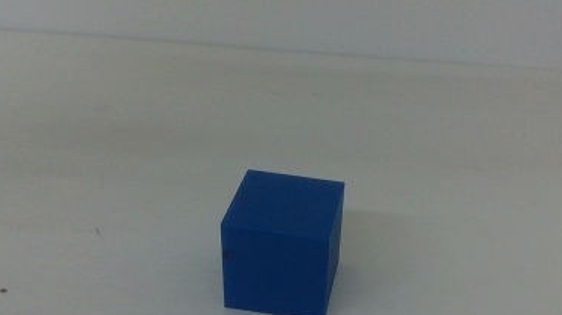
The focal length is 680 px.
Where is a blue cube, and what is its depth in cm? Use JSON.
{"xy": [280, 243], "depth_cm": 30.0}
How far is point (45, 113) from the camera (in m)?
0.496
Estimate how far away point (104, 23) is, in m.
0.619
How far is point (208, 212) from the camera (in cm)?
39.8
